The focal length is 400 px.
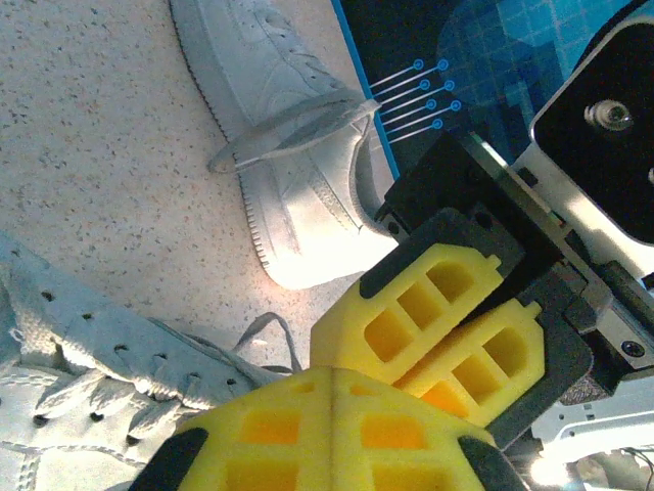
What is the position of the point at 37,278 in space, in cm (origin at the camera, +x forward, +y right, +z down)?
(11.8, -8.7, 1.0)

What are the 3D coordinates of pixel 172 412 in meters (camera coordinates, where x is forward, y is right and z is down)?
(0.123, -0.048, 0.052)

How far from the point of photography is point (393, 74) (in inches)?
28.89

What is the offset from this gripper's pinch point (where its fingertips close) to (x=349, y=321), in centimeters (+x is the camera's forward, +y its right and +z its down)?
(0.8, 0.5, -1.5)

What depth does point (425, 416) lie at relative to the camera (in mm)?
69

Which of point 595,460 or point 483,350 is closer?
point 483,350

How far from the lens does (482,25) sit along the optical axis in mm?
656

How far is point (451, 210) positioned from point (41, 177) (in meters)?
0.192

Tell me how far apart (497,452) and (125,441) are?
0.111 metres

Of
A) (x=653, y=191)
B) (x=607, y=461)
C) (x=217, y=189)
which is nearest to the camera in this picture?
(x=653, y=191)

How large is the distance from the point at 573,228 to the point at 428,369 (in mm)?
74

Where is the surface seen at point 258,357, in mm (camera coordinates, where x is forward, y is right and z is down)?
(291, -50, 82)

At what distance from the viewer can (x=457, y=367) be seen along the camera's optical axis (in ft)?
0.337

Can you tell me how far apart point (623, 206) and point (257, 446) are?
0.111 meters

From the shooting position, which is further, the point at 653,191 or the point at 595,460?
the point at 595,460

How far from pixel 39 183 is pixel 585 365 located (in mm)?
231

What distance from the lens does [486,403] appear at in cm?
9.7

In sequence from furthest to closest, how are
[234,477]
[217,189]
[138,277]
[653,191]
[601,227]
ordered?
[217,189] → [138,277] → [601,227] → [653,191] → [234,477]

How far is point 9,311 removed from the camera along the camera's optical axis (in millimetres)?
107

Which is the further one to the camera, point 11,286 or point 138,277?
point 138,277

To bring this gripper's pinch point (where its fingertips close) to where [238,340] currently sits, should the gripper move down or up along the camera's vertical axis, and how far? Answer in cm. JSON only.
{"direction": "down", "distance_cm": 3.2}

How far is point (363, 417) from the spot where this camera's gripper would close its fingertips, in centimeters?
2.4

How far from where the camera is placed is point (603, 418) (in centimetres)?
39.3

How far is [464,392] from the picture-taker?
9.8cm

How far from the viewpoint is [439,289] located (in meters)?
0.113

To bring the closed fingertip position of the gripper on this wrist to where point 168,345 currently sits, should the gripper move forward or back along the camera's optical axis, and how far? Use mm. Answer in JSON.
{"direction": "forward", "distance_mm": 44}

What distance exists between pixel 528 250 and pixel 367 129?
193 mm
